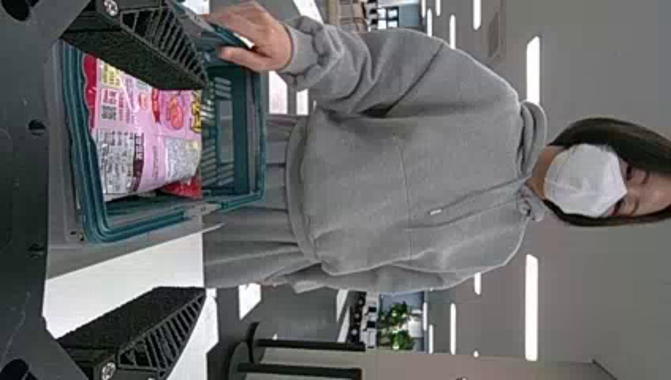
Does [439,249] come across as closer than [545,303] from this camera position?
Yes

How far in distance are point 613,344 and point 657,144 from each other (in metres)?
2.708

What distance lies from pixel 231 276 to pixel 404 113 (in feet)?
1.628

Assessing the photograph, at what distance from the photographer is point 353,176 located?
0.638 metres

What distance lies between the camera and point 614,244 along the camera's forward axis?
2489 millimetres

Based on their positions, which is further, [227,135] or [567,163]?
[567,163]

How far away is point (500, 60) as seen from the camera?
4927 millimetres

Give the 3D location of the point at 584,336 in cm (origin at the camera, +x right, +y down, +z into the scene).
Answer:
(207.9, 123.8, 283.8)

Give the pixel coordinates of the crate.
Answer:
(92,212)

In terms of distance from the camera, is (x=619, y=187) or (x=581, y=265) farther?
(x=581, y=265)

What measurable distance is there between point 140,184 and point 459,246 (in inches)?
23.40

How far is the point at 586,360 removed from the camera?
2.800 m

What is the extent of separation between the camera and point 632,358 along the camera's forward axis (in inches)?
90.88

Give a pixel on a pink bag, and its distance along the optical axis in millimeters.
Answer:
[143, 133], 314 millimeters

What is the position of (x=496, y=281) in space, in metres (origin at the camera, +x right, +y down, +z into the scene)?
(2.433, 1.407, 5.181)

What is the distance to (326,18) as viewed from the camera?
243.34 inches

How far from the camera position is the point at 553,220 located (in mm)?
3402

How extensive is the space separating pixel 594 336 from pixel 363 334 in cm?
720.8

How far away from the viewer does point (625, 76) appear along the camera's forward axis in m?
2.377
